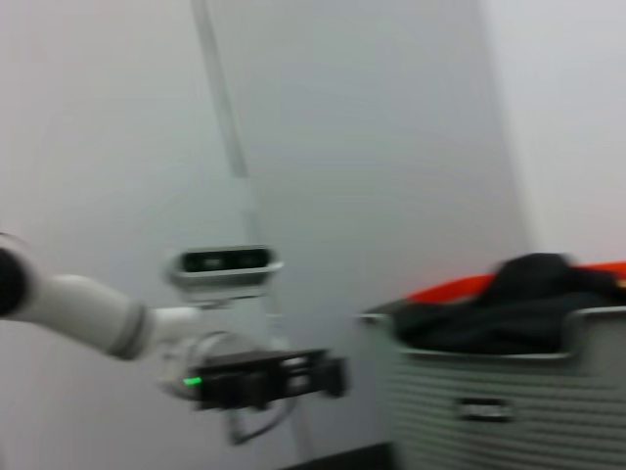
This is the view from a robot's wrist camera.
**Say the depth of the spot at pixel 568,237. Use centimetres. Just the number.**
77.3

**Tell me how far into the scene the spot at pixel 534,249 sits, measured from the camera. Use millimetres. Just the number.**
836

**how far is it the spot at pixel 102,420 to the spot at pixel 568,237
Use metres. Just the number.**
0.625

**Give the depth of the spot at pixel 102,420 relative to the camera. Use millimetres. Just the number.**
714

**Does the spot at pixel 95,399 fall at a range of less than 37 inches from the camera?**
Yes

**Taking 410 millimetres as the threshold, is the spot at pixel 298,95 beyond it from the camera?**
Yes

